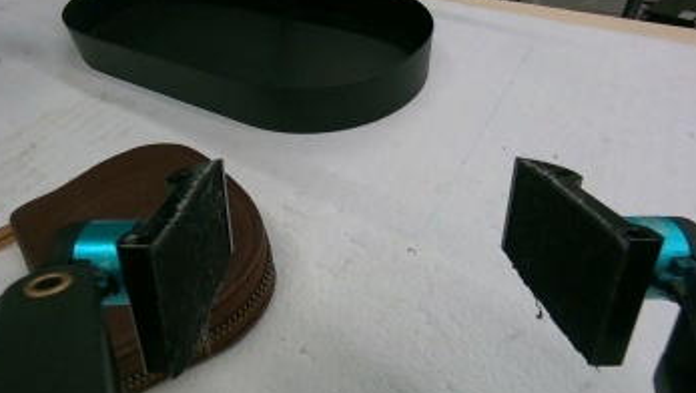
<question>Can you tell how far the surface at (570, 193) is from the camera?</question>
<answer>approximately 8.8 centimetres</answer>
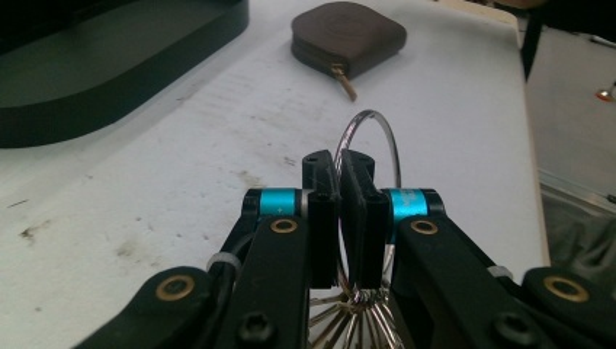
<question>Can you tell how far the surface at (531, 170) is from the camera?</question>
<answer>approximately 23.4 centimetres</answer>
